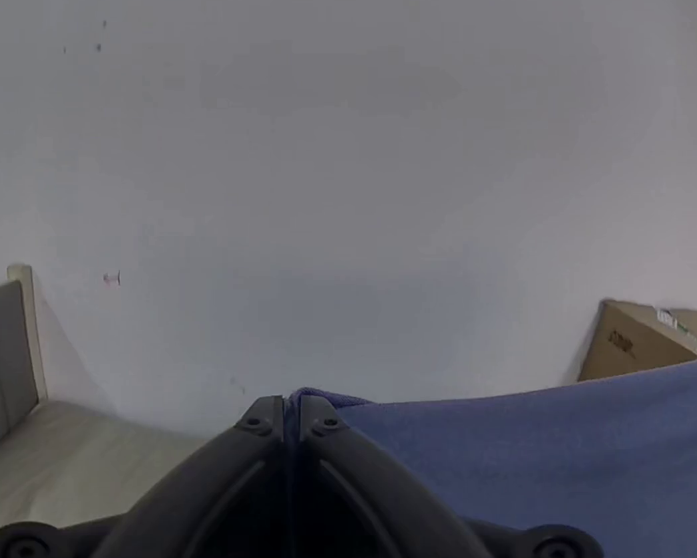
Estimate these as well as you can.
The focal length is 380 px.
Work out how far the point at column 65, row 193 is from the camera's viewpoint. (in centimetres) Tell me briefly.
About 71.4 cm.
Estimate the distance that separates the point at column 384, row 73 and the point at column 268, row 310. (in centimetres) Tell me briefly.
Around 56.9 cm, point to point.
Camera-to-point at column 362, row 150 range, in centimetres? Tell me briefly.
I'd estimate 74.8 cm.
Depth reading at the point at column 549, row 120, in centimetres? Tell me briefly.
Approximately 75.5 cm.
